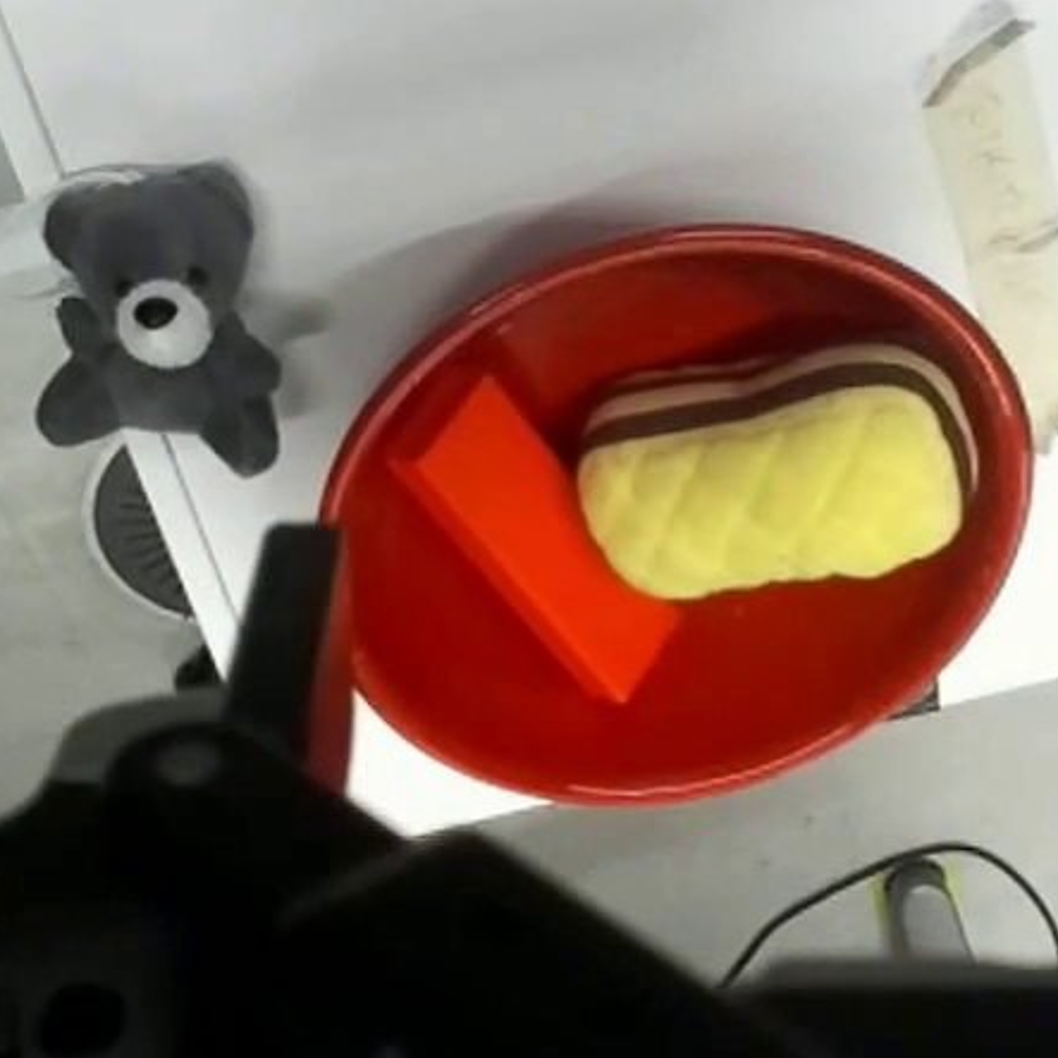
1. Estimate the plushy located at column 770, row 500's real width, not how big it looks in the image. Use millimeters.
49 mm
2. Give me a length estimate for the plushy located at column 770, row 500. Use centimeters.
Maybe 8.8 cm.
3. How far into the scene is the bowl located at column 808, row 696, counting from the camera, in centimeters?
Roughly 42.1 cm from the viewpoint.
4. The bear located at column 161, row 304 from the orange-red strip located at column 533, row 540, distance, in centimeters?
10.7 cm or so.
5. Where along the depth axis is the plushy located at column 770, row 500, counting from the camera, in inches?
14.9 in, roughly.
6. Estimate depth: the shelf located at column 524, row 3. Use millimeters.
Looks like 371 mm.
